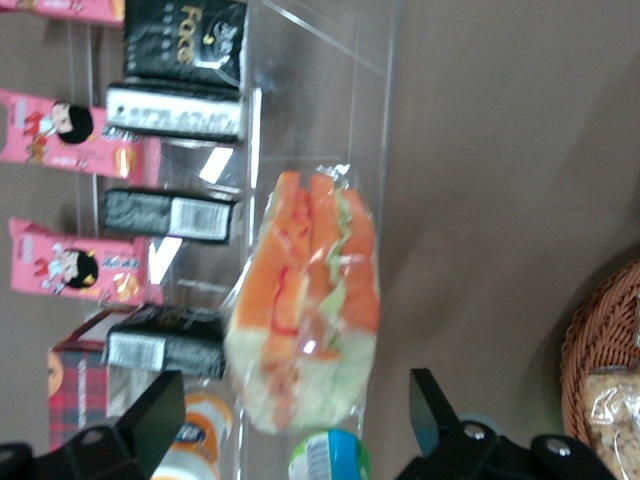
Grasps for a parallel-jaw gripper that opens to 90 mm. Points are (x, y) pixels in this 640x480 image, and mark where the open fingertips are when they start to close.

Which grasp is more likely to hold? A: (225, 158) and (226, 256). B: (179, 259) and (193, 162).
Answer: B

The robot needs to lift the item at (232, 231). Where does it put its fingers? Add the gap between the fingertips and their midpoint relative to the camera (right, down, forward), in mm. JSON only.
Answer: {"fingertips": [[183, 249], [189, 172]], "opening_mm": 50, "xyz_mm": [-88, -19, 247]}

